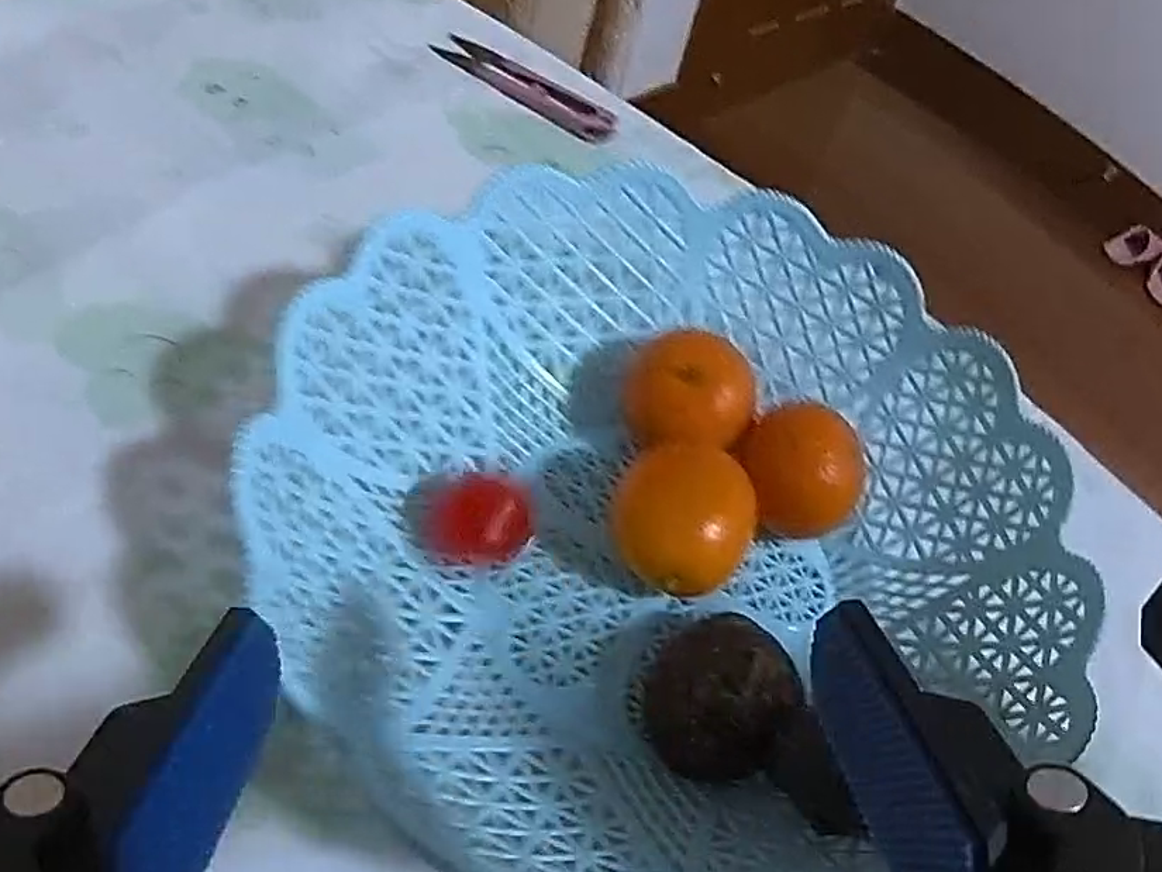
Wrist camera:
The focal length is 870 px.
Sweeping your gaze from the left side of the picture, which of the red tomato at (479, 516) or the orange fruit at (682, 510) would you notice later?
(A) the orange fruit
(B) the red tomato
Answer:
A
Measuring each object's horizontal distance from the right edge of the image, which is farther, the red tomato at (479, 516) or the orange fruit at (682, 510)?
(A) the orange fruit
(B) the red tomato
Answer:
B
